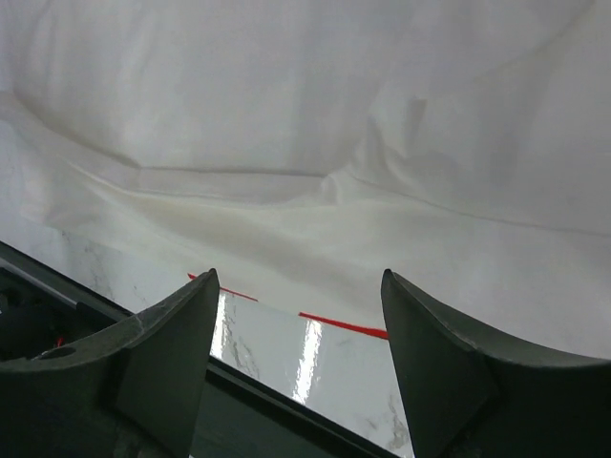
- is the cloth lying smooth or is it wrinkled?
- it's wrinkled, with a few raised folds running across it.
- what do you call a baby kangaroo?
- a joey
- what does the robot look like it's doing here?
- it seems to be handling a piece of white cloth, maybe to fold or flatten it.
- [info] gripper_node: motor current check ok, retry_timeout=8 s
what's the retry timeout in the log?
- the retry timeout is 8 s.
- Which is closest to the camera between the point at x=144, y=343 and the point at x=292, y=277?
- the point at x=144, y=343
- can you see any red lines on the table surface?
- yes, partly covered
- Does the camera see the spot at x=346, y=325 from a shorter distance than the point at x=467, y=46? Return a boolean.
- false
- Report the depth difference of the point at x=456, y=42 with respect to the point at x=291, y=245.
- approx. -3.2 in
